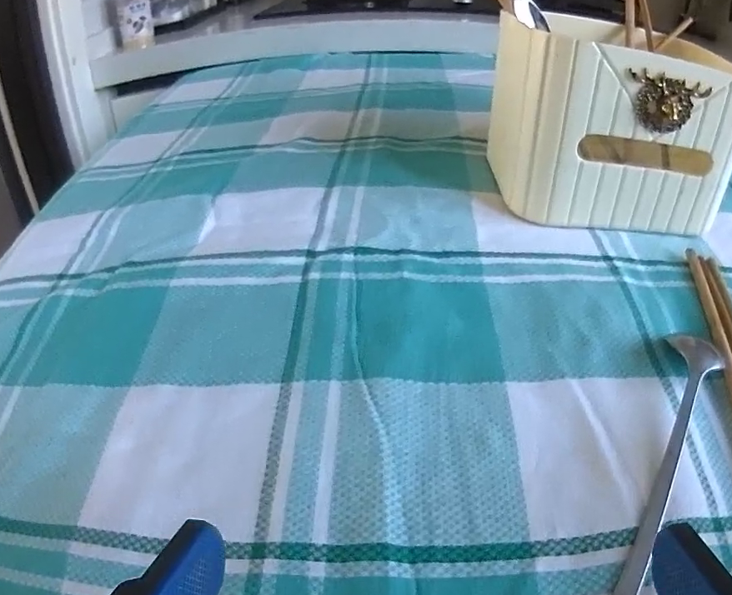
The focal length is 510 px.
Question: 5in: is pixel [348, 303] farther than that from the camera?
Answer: yes

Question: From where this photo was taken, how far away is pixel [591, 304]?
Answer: 9.8in

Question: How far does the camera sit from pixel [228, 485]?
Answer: 7.2in

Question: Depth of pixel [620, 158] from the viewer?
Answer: 11.0in

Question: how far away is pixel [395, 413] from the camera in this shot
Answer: 8.0in

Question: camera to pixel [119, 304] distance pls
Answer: 10.7in

